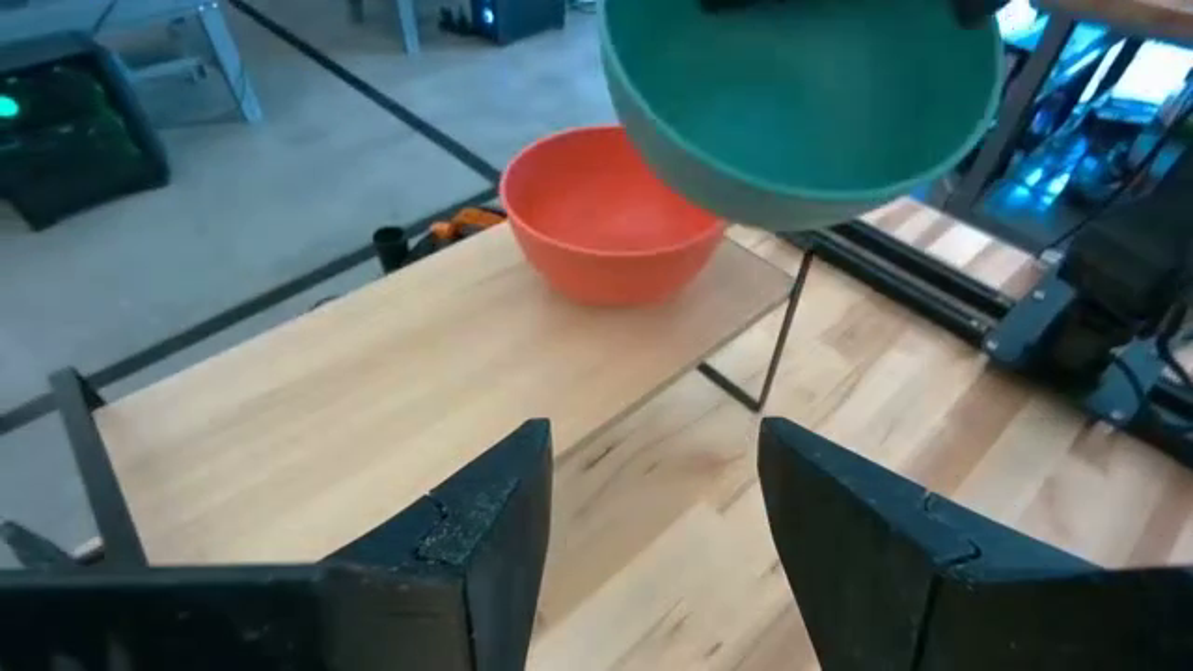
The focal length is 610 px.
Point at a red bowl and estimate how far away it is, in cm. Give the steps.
Pixel: (606, 213)
Edge pixels: (522, 149), (677, 292)
Size in the image = sqrt((677 - 522)**2 + (292 - 149)**2) = 211 px
Actual size ~ 14.2 cm
Distance = focal length * actual size / size in the image = 610 * 14.2 / 211 = 41.1 cm
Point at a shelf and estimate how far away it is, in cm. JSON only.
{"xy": [448, 355], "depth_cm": 38.2}
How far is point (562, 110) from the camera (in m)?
2.83
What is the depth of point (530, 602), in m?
0.09
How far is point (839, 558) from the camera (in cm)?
7.7
